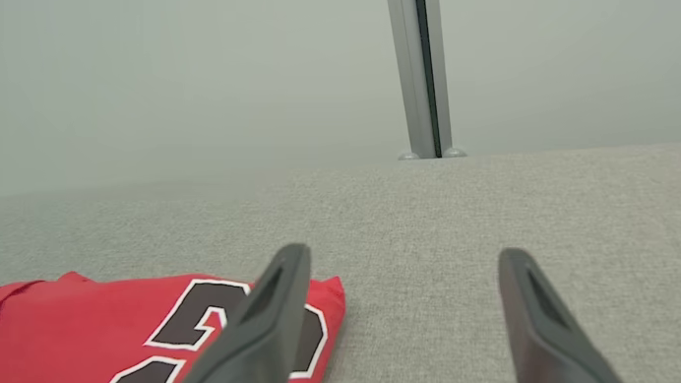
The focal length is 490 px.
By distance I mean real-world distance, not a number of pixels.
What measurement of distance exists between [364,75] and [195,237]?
40.7 centimetres

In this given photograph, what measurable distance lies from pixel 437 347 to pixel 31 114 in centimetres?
91.8

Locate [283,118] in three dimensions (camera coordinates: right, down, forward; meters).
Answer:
(-0.084, -0.110, 0.765)

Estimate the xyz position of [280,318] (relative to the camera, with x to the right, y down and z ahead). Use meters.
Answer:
(-0.011, 0.023, 0.086)

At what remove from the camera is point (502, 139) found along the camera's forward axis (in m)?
0.69

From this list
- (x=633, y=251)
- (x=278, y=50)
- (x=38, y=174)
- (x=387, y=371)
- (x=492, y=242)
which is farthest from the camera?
(x=38, y=174)

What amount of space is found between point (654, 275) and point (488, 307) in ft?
0.30

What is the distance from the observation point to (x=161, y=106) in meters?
0.82

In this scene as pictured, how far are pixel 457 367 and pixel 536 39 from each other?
0.53 metres

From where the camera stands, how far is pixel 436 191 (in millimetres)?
361

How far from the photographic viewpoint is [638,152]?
367mm

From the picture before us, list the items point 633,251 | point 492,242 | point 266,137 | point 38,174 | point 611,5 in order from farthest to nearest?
point 38,174 > point 266,137 > point 611,5 > point 492,242 > point 633,251

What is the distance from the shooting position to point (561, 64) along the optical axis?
612mm

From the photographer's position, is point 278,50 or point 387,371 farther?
point 278,50

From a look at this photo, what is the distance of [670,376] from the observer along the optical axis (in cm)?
17.5

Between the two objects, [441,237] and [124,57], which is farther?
[124,57]

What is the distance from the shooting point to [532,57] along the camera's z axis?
0.62 metres

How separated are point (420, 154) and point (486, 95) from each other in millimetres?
131

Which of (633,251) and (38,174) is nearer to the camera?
(633,251)

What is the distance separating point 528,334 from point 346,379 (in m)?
0.15

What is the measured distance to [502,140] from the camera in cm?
68.4

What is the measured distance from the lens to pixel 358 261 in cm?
29.4

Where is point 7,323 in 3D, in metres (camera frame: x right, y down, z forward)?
(-0.169, 0.068, 0.260)
